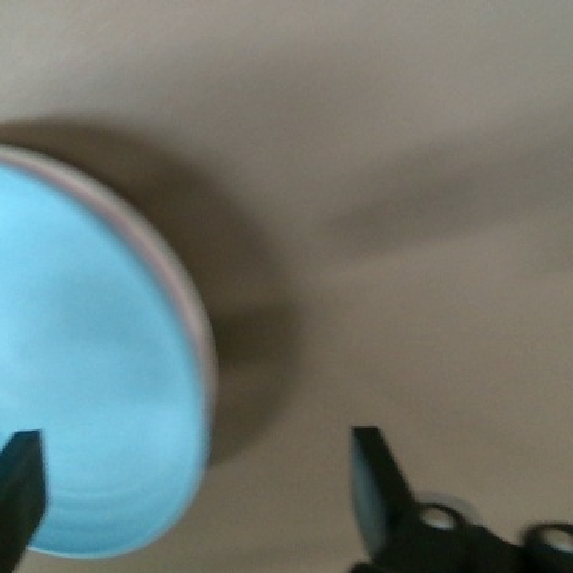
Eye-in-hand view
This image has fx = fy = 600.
How far across, left or right, is the blue plate @ [0, 298] from the jaws?
[A] 9.9 cm to the right
[B] 9.9 cm to the left
[B]
how far is the blue plate @ [0, 298] in front of gripper along the direction its pointing
[A] 2.5 cm
[B] 5.4 cm
[C] 11.6 cm
[D] 1.1 cm
[C]
